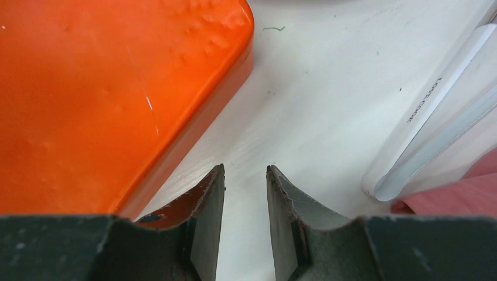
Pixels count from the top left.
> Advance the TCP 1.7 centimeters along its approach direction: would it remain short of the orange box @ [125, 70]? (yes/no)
Yes
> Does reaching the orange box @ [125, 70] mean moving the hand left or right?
I'm going with left.
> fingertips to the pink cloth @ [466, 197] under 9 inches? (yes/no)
Yes
